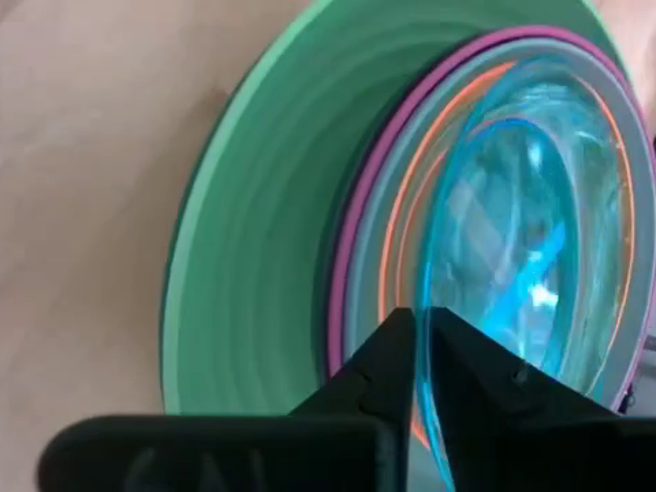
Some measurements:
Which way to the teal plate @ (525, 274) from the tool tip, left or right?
right
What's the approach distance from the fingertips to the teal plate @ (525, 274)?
approximately 57 millimetres
